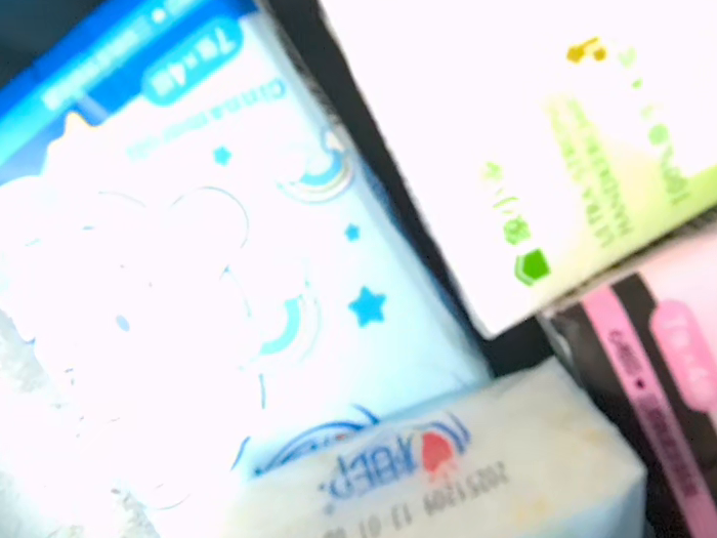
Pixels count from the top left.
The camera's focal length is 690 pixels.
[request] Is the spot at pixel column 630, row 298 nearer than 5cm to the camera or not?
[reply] Nope
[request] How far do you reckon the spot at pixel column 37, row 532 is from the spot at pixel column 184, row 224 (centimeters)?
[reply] ~7.4cm
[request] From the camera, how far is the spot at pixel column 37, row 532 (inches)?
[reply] ~5.2in
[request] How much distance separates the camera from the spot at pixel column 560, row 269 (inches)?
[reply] ~3.3in
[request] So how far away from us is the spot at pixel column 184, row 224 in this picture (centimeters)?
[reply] ~9.3cm
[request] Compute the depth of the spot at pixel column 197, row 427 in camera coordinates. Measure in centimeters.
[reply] ~9.7cm
